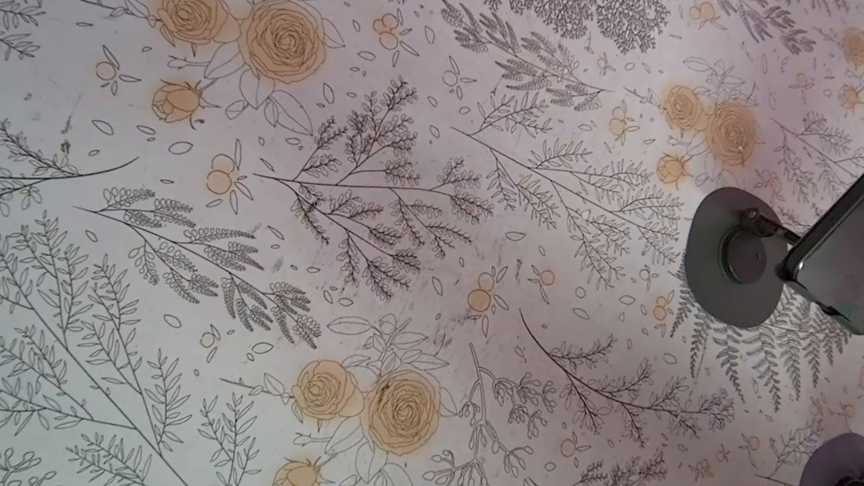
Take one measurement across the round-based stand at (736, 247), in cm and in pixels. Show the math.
Actual size ≈ 8.0 cm
Edges: (726, 322), (745, 191)
Size in the image = √((745 - 726)² + (322 - 191)²) = 132 px
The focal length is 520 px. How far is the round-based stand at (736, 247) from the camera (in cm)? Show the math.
Distance from the camera = focal length · actual size / size in the image = 520 · 8.0 / 132 = 31.5 cm
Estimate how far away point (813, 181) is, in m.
0.356
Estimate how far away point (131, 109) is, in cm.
22.7
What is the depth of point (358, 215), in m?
0.256
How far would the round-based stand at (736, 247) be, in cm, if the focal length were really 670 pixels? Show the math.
Distance from the camera = focal length · actual size / size in the image = 670 · 8.0 / 132 = 40.6 cm
